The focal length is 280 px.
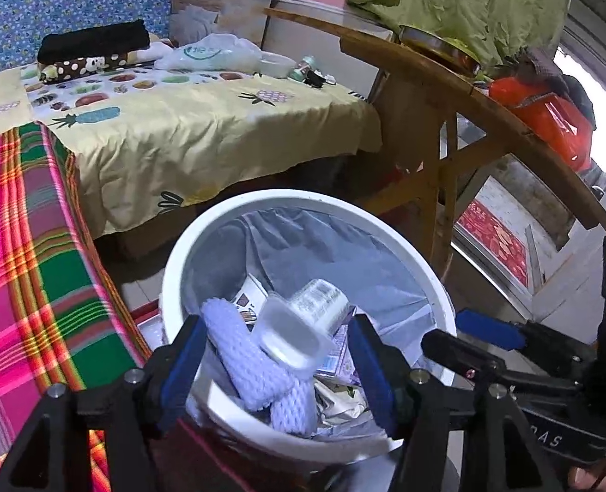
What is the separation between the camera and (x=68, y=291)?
13.8 centimetres

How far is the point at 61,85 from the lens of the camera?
0.517 m

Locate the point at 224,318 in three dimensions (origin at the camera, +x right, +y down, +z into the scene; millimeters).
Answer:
(-64, 60, 224)

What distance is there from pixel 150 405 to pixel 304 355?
15.6cm

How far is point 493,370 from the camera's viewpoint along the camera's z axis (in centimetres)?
10.7

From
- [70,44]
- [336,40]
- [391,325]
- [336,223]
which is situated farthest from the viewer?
[336,40]

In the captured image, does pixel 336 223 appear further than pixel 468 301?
No

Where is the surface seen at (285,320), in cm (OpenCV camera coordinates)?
(-1.2, 5.6, 20.9)

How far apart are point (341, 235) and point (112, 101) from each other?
0.614 meters

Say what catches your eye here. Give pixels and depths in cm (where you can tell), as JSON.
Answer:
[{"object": "white trash bin", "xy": [182, 251], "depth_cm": 18.6}, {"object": "wooden table", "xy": [427, 81]}, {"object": "clear plastic tub", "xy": [293, 339]}, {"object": "yellow fruit-print sheet", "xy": [196, 127], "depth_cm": 52.2}, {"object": "white plastic bag", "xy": [215, 53], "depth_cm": 77.1}]

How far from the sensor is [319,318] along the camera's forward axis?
0.685 feet

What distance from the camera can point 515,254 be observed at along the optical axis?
1593 mm

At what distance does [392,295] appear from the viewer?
280 millimetres

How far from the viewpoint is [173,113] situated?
1.681 feet

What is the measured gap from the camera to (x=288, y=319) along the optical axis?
208 millimetres

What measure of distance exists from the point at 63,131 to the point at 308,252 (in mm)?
511

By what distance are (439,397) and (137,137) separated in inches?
21.76

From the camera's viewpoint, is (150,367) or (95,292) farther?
(95,292)
